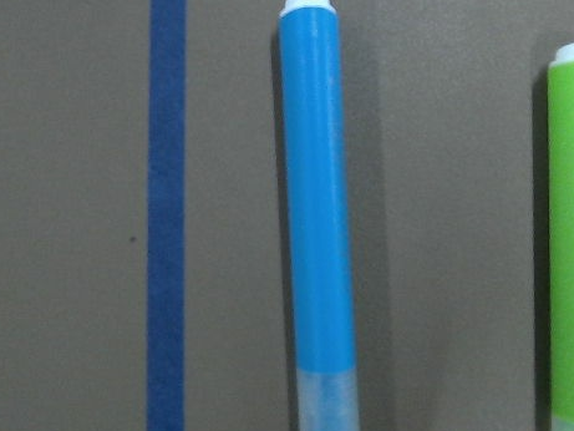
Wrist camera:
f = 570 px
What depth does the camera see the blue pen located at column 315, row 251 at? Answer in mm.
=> 145 mm
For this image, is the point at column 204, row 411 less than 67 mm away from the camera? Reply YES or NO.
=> NO
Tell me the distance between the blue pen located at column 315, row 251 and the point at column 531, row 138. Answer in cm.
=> 7 cm
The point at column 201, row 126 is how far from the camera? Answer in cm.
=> 16 cm
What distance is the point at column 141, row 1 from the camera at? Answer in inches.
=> 6 in
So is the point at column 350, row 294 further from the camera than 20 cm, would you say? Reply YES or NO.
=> NO
